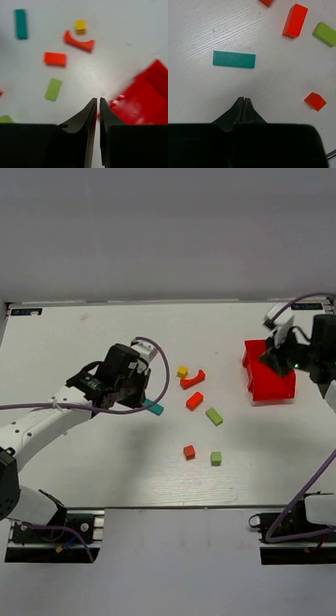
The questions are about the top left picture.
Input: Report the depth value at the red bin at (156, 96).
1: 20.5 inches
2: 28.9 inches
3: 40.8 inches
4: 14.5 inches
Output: 4
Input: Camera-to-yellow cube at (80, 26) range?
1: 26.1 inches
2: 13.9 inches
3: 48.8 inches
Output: 2
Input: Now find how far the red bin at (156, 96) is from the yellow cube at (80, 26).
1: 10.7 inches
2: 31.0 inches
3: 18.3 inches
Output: 1
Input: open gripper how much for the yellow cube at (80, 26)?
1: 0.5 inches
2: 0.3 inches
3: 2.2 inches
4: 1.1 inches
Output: 4
